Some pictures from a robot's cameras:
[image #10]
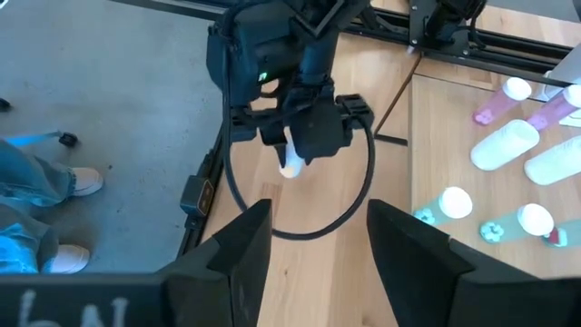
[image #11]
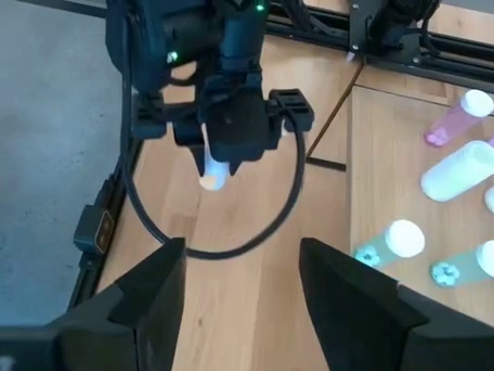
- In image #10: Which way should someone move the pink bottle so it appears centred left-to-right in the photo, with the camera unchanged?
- left
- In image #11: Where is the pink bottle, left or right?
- right
